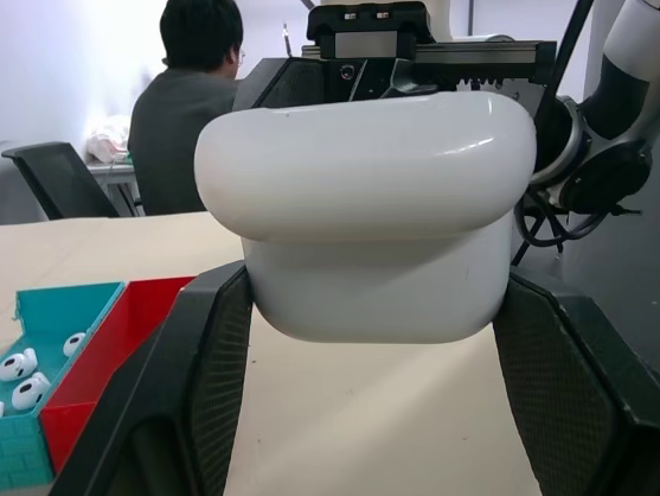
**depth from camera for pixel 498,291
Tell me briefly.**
8.5 cm, roughly.

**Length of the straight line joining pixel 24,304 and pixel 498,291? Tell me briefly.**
Roughly 39.1 cm.

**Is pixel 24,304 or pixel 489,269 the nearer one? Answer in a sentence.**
Pixel 489,269 is nearer.

